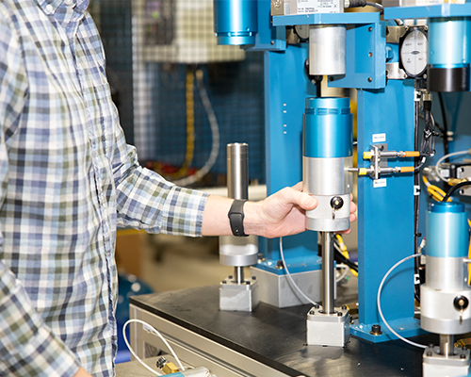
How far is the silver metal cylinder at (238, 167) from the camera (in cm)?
172.3
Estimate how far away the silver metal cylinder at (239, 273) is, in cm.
174.9
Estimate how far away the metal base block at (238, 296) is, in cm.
172.8
